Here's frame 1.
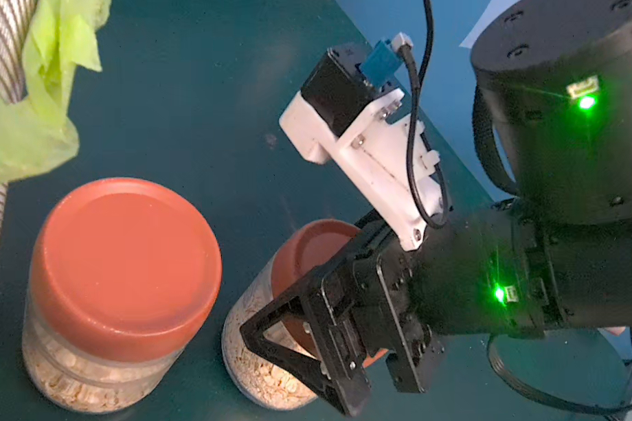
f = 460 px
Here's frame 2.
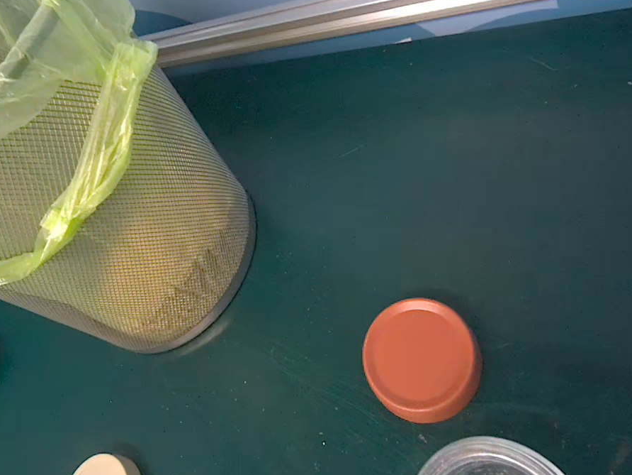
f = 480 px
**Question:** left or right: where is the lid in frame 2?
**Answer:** right

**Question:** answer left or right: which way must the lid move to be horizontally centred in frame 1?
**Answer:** right

